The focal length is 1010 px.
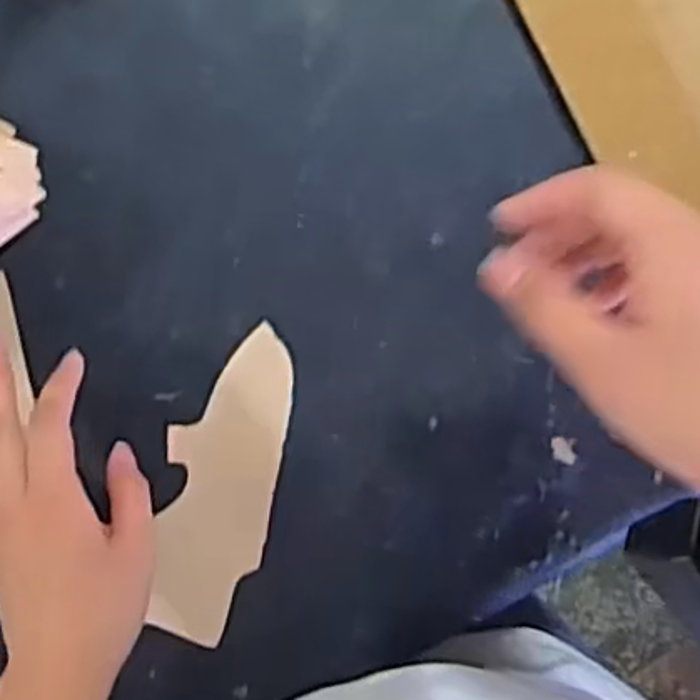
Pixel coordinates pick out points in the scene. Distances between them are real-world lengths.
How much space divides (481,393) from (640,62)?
173mm

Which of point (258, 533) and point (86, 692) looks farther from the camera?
point (258, 533)

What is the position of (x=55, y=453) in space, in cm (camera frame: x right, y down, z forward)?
(-12.6, 4.4, 42.1)

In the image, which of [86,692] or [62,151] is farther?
[62,151]

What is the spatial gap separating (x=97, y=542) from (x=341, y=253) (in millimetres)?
187

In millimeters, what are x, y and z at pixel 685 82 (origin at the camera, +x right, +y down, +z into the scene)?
(157, -125, 514)

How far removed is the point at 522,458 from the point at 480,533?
4.4cm

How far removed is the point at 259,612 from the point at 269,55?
0.905ft

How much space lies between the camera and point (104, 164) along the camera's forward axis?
0.488 m

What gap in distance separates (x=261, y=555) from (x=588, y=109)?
0.889 feet

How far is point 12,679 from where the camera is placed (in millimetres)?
411

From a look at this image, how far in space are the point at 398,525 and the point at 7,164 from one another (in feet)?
0.860

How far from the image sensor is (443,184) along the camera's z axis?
511 millimetres

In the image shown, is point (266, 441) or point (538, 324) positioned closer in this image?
point (538, 324)

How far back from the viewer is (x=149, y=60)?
48.8 cm

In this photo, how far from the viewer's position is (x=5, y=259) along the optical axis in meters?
0.485

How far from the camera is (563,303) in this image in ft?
1.147

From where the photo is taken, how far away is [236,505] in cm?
50.9

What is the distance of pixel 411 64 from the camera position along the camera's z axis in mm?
507

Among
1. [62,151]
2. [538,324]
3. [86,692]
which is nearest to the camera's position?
[538,324]

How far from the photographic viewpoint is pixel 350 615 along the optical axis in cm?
51.7

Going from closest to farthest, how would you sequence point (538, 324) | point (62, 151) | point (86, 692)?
point (538, 324) → point (86, 692) → point (62, 151)

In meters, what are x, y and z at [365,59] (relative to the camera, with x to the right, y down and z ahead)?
(0.006, -0.139, 0.503)
